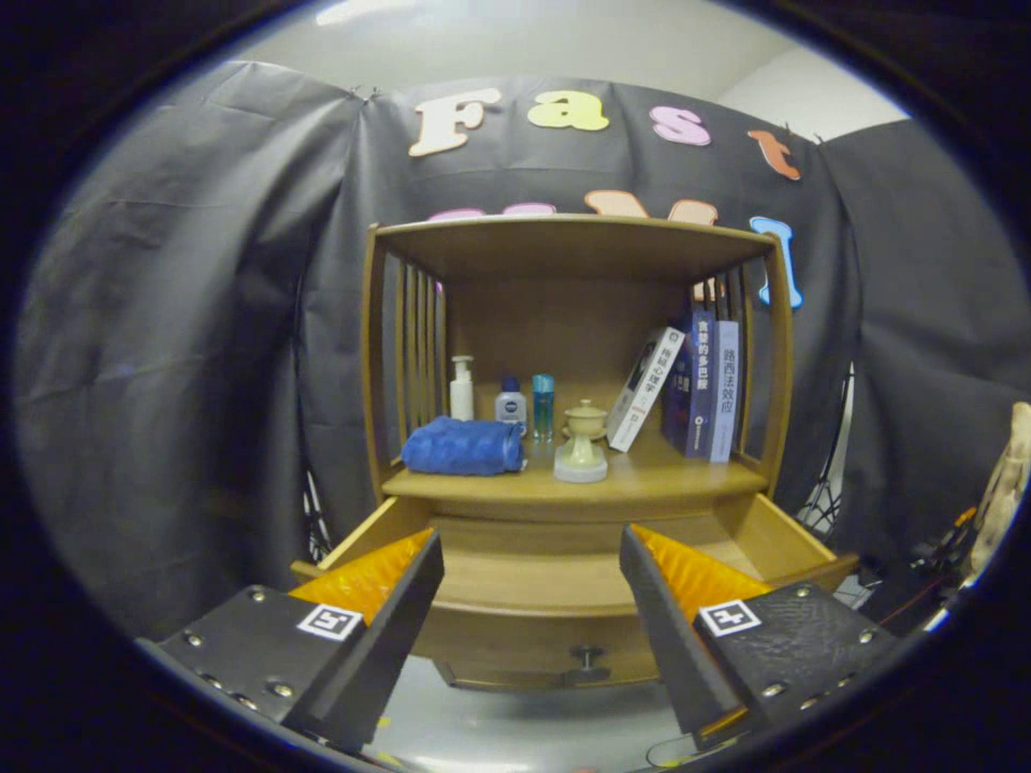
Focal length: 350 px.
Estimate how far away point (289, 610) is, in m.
0.059
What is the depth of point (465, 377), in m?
0.670
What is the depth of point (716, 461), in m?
0.509
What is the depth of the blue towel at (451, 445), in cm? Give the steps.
Actual size ≈ 16.4 cm
Endpoints: (406, 443), (522, 449)
Size in pixels = sqrt((522 - 406)^2 + (449 - 443)^2) = 116 px
Depth = focal length * actual size / size in pixels = 350 * 16.4 / 116 = 49.5 cm
